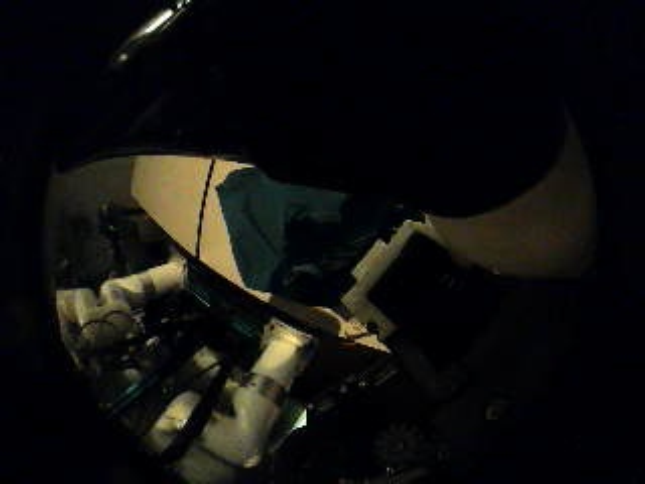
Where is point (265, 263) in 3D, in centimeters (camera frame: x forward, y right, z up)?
(23.5, -9.2, -3.9)

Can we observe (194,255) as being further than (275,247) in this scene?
Yes

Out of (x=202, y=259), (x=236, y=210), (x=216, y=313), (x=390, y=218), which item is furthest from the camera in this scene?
(x=216, y=313)

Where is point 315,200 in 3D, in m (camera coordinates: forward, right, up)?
(0.204, -0.009, 0.052)

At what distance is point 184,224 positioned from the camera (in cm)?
32.1

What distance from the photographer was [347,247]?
8.29 inches

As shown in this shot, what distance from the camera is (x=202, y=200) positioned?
0.29m

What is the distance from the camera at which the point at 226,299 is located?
1.250 feet

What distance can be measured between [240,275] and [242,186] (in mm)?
160

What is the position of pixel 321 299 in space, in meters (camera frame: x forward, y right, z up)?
(0.208, -0.001, -0.086)

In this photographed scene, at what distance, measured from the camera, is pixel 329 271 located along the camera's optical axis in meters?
0.21

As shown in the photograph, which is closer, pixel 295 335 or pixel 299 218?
pixel 299 218

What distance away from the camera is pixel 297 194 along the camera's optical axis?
20.2 centimetres

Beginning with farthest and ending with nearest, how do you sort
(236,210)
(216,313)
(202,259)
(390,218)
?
(216,313) > (202,259) > (236,210) > (390,218)

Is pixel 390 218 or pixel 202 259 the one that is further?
pixel 202 259

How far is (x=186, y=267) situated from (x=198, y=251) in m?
0.17

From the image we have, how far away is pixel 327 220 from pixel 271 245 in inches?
3.74

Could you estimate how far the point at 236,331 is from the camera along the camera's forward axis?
401 millimetres

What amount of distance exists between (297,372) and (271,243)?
334 mm

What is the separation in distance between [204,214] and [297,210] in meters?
0.26

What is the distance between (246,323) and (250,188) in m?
0.38

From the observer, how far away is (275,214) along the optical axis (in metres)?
0.22

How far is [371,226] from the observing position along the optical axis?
7.73 inches
